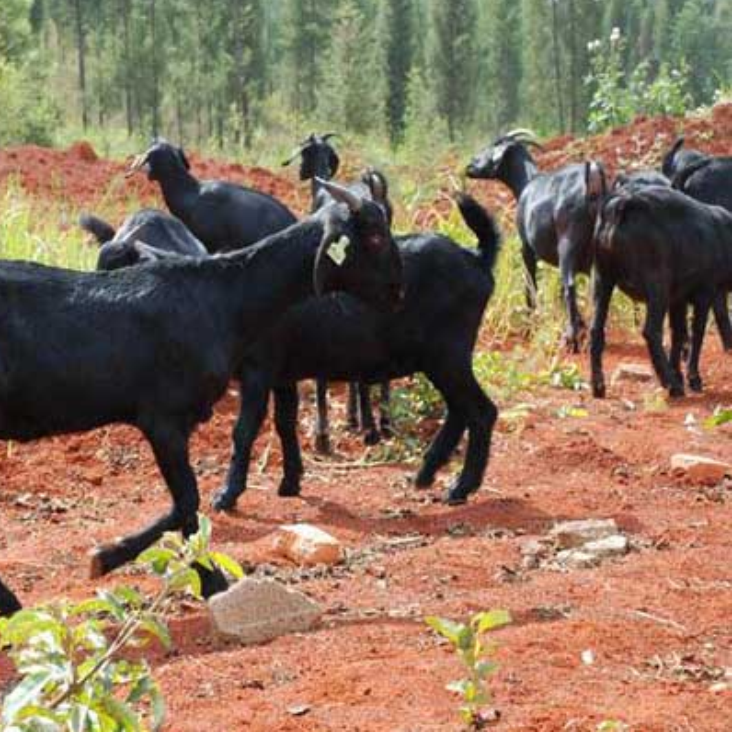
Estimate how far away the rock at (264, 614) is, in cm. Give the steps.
Edge pixels: (212, 627), (315, 600)
Actual size ≈ 36.1 cm
Size in pixels = √((315 − 212)² + (627 − 600)²) = 106 px
Focal length ≈ 1750 px
Depth = focal length × actual size / size in pixels = 1750 × 36.1 / 106 = 596.0 cm
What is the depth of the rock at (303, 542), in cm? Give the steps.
Edge pixels: (272, 546), (343, 546)
Actual size ≈ 29.1 cm
Size in pixels = 343 − 272 = 71 px
Depth = focal length × actual size / size in pixels = 1750 × 29.1 / 71 = 717.3 cm
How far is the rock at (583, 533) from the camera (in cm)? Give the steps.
Edge pixels: (549, 537), (617, 525)
Actual size ≈ 29.6 cm
Size in pixels = √((617 − 549)² + (537 − 525)²) = 69 px
Depth = focal length × actual size / size in pixels = 1750 × 29.6 / 69 = 750.7 cm
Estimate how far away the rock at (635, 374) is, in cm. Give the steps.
Edge pixels: (613, 371), (654, 374)
Actual size ≈ 29.9 cm
Size in pixels = √((654 − 613)² + (374 − 371)²) = 41 px
Depth = focal length × actual size / size in pixels = 1750 × 29.9 / 41 = 1276.2 cm
